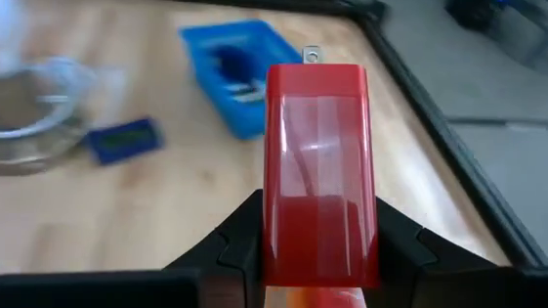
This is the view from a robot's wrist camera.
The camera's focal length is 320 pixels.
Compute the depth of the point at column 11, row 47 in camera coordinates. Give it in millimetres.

384 millimetres

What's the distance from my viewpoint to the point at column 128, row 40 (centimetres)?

43.4 centimetres

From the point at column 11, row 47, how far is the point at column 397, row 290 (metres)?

0.487 metres

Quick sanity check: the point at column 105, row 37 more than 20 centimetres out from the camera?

Yes

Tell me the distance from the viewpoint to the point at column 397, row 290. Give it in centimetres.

6.7 centimetres

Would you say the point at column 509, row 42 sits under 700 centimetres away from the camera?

Yes

